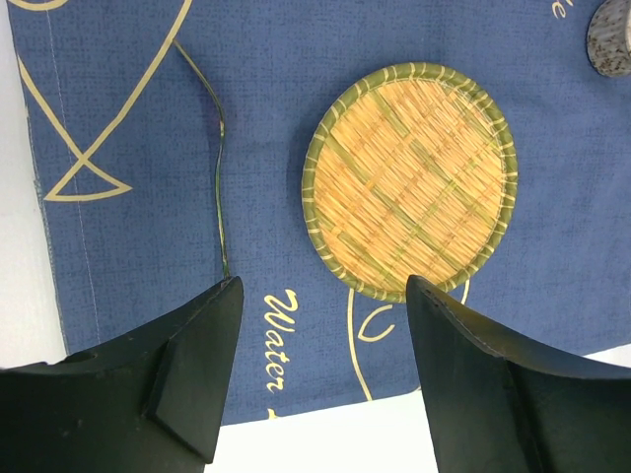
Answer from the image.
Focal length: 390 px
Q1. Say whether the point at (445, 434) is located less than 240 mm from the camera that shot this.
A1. yes

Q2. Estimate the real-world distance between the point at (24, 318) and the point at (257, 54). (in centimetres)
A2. They're about 23.5 cm apart.

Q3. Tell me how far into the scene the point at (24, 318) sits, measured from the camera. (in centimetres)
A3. 25.3 cm or so.

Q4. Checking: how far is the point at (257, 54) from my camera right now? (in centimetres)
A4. 25.8 cm.

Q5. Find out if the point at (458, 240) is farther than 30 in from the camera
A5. no

